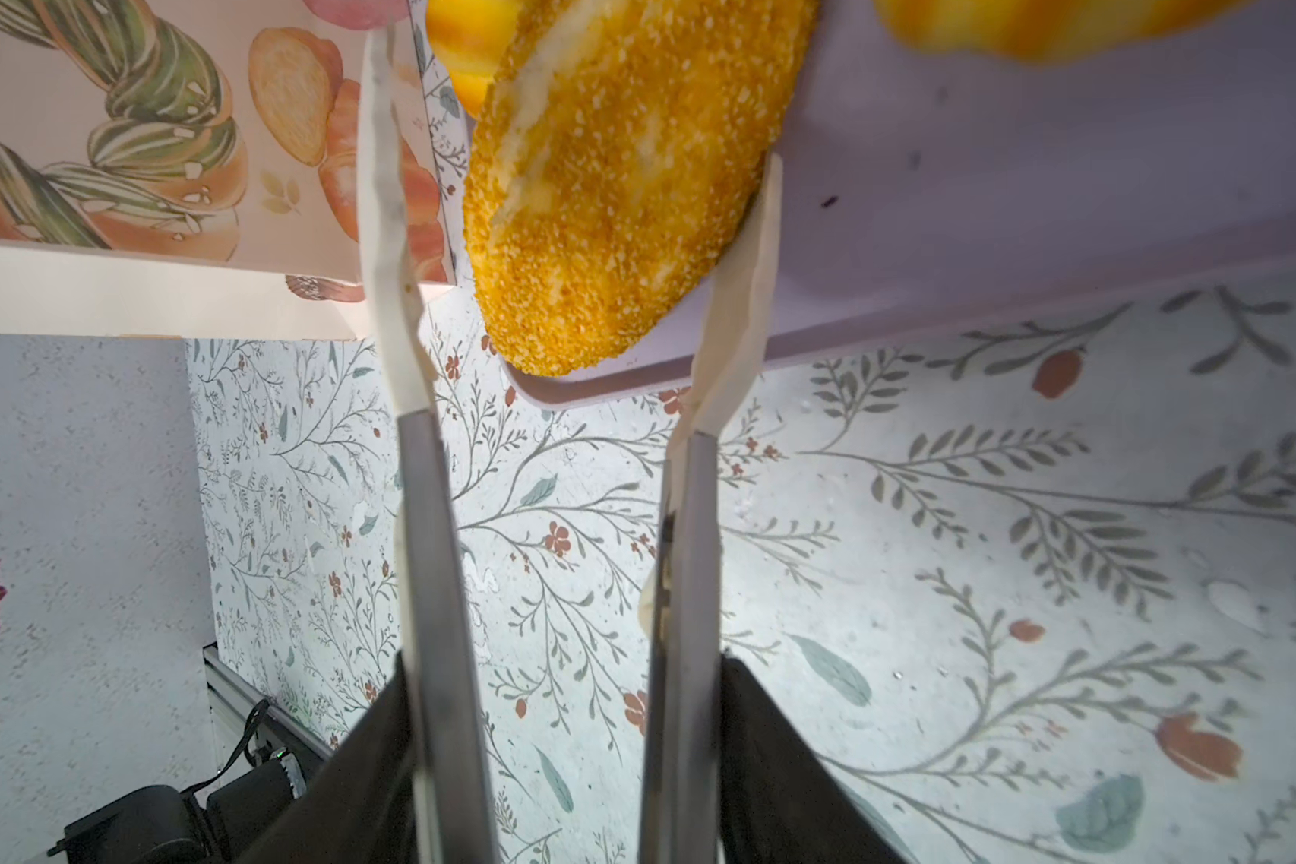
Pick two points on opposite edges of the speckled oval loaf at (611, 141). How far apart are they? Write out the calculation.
Real size ~ 7.8 cm
Opposite edges: (484, 100), (756, 189)
Size in the image = sqrt((756 - 484)**2 + (189 - 100)**2) = 286 px
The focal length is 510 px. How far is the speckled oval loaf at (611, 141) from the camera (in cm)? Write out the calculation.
Depth = focal length * real size / size in the image = 510 * 7.8 / 286 = 13.9 cm
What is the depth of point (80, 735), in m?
0.574
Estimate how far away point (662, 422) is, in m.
0.193
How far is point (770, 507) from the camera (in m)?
0.168
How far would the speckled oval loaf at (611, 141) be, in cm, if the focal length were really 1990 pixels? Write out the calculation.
Depth = focal length * real size / size in the image = 1990 * 7.8 / 286 = 54.3 cm
